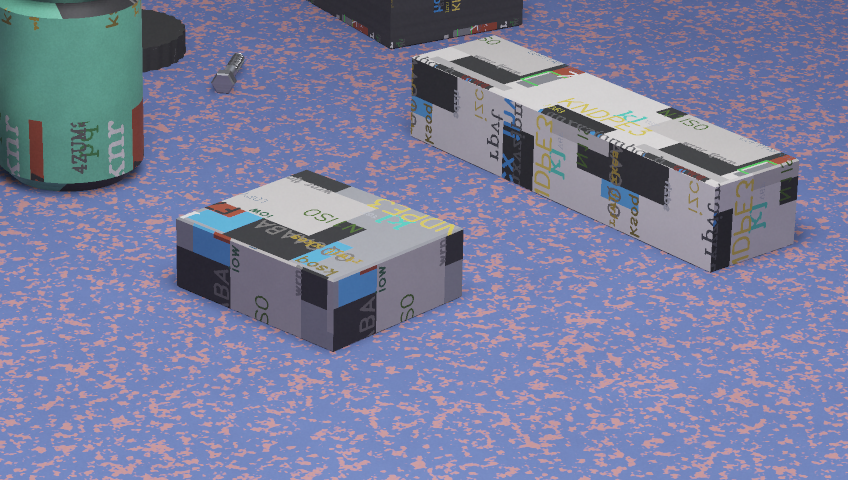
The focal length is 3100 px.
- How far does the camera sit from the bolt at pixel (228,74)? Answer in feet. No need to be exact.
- About 4 ft.
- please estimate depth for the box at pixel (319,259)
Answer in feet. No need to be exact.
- About 4 ft.
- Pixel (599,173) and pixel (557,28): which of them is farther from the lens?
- Pixel (557,28).
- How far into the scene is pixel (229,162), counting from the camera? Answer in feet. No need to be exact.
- About 4 ft.
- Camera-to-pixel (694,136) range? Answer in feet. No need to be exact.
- About 4 ft.
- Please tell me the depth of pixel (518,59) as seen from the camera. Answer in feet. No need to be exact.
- About 4 ft.
